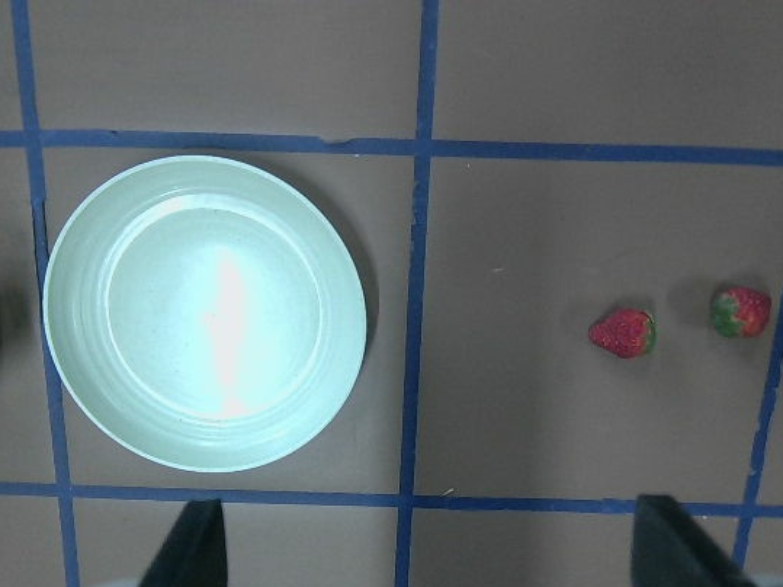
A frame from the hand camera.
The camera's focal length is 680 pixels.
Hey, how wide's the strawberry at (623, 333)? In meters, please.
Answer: 0.039 m
